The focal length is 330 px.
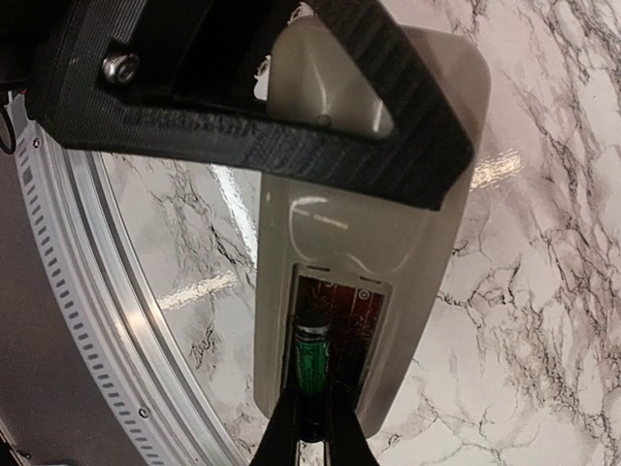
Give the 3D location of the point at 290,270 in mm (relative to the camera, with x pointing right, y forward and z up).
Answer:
(-3, 80, -10)

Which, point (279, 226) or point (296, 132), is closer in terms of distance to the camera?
point (296, 132)

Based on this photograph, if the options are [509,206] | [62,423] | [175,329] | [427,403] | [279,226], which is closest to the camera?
[279,226]

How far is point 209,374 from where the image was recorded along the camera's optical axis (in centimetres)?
23.6

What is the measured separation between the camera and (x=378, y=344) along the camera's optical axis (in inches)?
3.21

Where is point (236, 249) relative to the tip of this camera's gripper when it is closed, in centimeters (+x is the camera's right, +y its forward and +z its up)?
(-4.7, 12.6, 3.8)

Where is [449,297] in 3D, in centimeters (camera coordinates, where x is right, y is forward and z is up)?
(9.3, 19.7, -4.3)

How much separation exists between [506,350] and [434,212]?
19.1 cm

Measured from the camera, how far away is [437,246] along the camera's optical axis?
6.9 cm

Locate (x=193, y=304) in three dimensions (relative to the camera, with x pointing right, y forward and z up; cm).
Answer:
(-8.0, 23.1, -5.4)

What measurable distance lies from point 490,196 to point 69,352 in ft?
1.292

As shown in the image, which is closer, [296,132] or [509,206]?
[296,132]

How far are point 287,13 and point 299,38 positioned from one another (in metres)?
0.031

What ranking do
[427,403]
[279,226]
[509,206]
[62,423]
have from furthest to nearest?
[62,423], [427,403], [509,206], [279,226]

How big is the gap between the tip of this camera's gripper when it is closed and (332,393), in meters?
0.013

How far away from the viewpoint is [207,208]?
0.220m

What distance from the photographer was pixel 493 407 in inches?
7.78

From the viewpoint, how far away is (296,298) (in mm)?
84

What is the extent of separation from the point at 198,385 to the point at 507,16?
1.177 feet

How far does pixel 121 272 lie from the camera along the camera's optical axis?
0.241 meters

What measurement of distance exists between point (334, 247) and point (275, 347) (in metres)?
0.038

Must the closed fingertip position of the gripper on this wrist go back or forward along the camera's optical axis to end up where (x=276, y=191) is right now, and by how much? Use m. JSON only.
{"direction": "back", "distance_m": 0.018}

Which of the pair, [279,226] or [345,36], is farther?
[279,226]

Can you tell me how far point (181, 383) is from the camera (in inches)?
9.57

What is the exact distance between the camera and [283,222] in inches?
3.01

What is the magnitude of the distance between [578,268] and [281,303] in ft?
0.709

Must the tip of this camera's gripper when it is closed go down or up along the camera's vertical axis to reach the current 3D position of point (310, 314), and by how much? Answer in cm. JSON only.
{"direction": "up", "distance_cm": 3.0}
